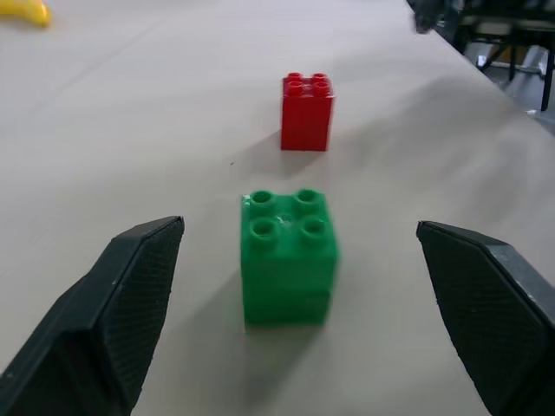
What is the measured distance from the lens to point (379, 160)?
0.222 meters

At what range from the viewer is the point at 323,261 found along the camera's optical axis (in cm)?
10.9

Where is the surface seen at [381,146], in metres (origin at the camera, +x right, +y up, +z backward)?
(0.072, 0.043, -0.235)

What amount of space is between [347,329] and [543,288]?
0.242ft

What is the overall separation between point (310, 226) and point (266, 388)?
56 millimetres

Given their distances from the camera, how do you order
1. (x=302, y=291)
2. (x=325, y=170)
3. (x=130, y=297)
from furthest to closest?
(x=325, y=170)
(x=302, y=291)
(x=130, y=297)

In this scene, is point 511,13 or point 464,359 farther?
point 511,13

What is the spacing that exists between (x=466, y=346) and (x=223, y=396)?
7.5 cm

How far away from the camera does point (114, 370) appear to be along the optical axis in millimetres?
61

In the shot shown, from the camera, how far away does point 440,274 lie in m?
0.090

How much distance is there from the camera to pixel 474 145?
0.238 meters

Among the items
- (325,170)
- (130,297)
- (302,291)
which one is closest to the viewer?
(130,297)

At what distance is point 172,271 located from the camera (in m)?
0.092

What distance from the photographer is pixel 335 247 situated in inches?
4.35

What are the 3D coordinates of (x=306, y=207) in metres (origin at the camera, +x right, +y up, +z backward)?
(0.010, 0.001, -0.120)

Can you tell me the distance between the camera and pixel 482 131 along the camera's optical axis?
0.253 m

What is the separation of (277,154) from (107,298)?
179 mm

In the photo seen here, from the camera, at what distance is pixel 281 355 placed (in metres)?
0.121

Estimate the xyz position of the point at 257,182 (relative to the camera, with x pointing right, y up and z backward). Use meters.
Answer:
(-0.012, 0.016, -0.206)

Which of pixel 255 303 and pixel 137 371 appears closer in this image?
pixel 137 371

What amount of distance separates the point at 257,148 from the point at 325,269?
0.140m

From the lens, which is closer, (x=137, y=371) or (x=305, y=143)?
(x=137, y=371)

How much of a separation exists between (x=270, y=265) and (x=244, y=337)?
35 millimetres
